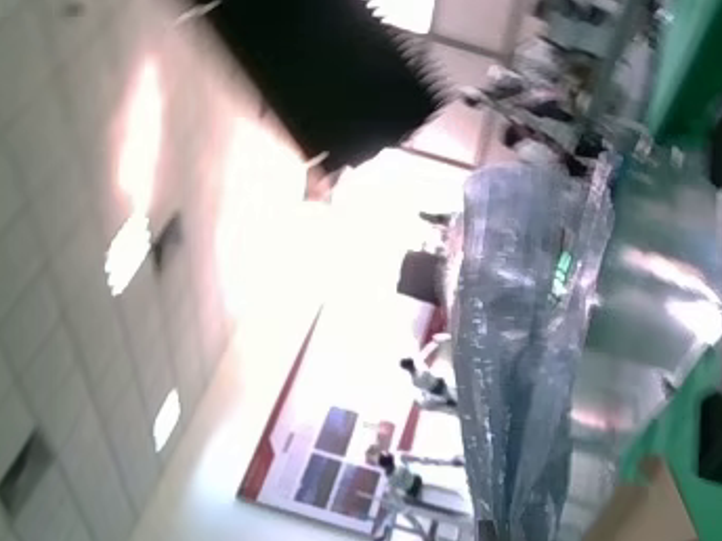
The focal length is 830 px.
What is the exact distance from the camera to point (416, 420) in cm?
814.8

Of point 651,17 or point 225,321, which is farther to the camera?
point 225,321

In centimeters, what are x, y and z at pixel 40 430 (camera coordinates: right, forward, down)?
(-216.6, 599.2, 109.6)

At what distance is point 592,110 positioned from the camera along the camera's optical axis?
187.57 inches

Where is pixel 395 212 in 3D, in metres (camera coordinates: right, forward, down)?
(0.415, 9.554, -0.668)

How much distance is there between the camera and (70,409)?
634.7cm

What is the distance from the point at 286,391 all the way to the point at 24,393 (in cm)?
323.9

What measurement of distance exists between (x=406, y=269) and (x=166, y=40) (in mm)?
3693

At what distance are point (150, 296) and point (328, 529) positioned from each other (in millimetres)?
2720

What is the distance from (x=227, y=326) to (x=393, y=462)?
2445mm

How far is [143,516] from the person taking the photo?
26.710 ft

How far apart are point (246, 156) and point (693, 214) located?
5046 mm

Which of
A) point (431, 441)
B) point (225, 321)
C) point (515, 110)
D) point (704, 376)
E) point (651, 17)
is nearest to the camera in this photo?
point (704, 376)

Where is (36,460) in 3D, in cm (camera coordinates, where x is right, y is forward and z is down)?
(-222.2, 607.4, 131.3)

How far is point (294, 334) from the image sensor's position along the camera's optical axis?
8.976 metres

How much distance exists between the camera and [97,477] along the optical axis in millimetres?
7096

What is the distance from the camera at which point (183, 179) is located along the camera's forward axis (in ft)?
23.503

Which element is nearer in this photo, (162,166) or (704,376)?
(704,376)

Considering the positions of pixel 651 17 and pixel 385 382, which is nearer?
pixel 651 17

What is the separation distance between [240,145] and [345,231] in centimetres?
187.0

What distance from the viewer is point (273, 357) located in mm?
8878

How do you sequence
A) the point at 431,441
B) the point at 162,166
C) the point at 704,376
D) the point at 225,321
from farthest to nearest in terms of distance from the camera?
the point at 225,321, the point at 431,441, the point at 162,166, the point at 704,376

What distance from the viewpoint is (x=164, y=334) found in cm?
766.0
